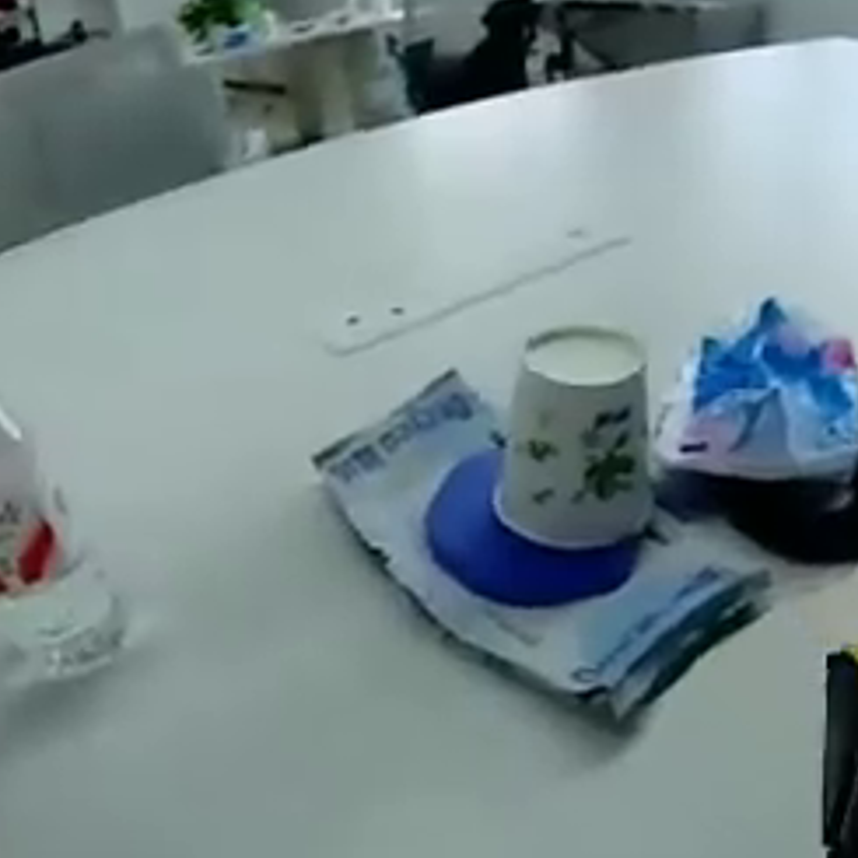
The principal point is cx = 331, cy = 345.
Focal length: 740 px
Using the camera axes x forward, y left, z up, what are the x, y, z coordinates of the blue disc in millimetres?
(310, -54, -93)
How many millimetres is the paper cup from the camera along each axis? The axes are x forward, y left, z up; give signed x, y, z.
(291, -79, -40)
